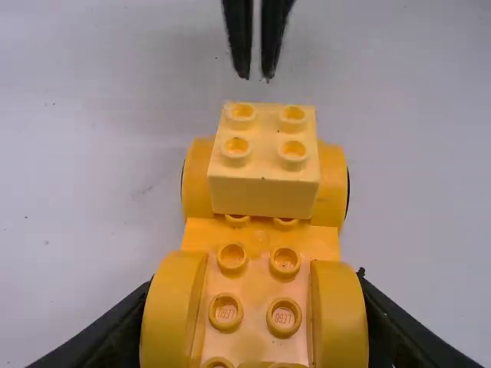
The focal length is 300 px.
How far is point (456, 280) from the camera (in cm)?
11.2
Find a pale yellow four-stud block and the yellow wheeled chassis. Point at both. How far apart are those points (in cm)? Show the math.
Pale yellow four-stud block: at (264, 198), depth ≈ 9.0 cm
Yellow wheeled chassis: at (176, 313), depth ≈ 7.3 cm
Difference in the image plane ≈ 3.5 cm
Depth difference = 9.0 − 7.3 = 1.7 cm
Total distance = √(difference in the image plane² + depth difference²) = √(3.5² + 1.7²) = 3.9 cm
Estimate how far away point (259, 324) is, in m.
0.08
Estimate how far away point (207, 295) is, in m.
0.09
